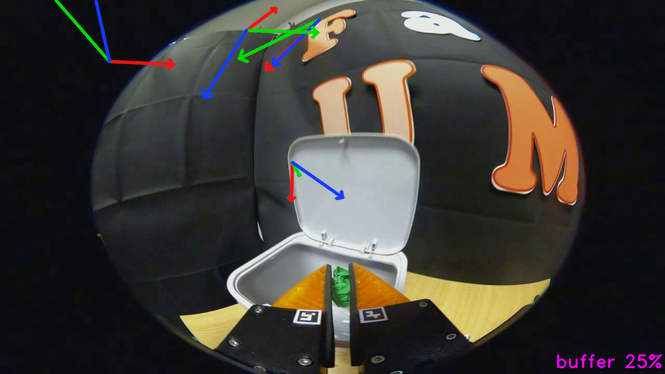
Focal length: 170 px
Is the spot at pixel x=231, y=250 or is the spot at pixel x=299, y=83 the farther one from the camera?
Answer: The spot at pixel x=231, y=250.
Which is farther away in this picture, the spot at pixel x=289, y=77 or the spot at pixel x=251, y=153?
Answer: The spot at pixel x=251, y=153.
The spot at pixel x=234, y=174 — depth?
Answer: Approximately 21.3 in.
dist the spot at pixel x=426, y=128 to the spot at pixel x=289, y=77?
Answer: Approximately 15.3 in.
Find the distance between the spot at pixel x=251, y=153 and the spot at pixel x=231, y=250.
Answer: Approximately 19.7 in.
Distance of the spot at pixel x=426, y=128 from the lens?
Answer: Approximately 13.7 in.
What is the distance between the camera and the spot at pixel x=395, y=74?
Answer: Approximately 9.1 in.
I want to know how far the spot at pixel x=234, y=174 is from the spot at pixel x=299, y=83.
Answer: Approximately 16.7 in.
